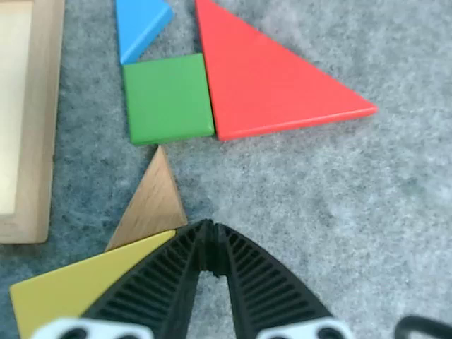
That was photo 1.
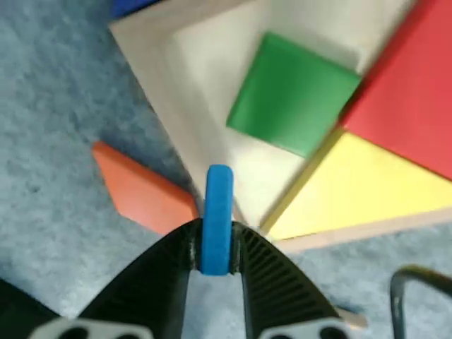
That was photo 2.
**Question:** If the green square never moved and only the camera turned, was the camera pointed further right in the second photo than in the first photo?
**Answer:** no

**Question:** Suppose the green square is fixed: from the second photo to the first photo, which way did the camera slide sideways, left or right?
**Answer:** right

